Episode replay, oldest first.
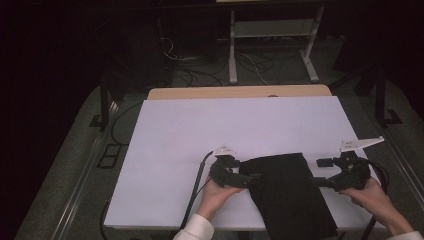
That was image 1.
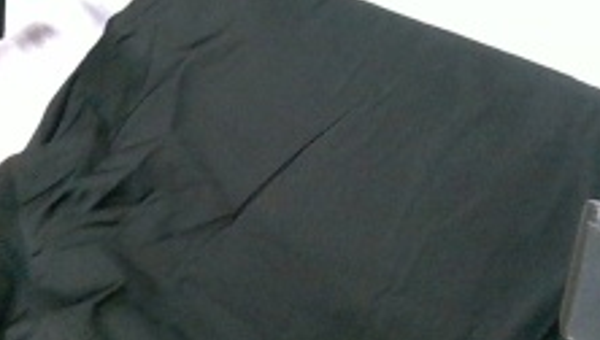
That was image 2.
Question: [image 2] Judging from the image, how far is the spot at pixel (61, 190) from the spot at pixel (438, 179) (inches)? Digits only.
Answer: 5.9

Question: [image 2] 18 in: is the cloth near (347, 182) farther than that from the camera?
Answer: Nope

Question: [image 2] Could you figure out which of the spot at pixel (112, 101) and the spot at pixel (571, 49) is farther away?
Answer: spot at pixel (112, 101)

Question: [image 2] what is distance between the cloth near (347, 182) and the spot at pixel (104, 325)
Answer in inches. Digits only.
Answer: 3.8

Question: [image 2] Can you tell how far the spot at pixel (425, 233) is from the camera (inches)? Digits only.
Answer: 7.0

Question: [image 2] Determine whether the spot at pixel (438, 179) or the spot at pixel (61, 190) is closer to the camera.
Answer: spot at pixel (438, 179)

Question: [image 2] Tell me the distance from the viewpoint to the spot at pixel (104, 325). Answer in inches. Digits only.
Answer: 7.6

